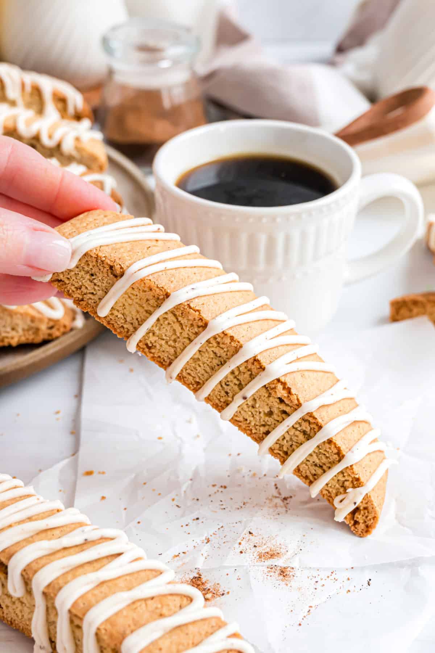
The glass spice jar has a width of 5.1 centimeters.
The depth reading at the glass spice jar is 57.2 centimeters.
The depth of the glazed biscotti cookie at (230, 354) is 38.8 centimeters.
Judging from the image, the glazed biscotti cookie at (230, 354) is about 15.1 centimeters long.
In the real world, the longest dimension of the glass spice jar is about 7.2 centimeters.
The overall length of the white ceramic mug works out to 10.7 centimeters.
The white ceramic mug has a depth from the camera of 42.6 centimeters.
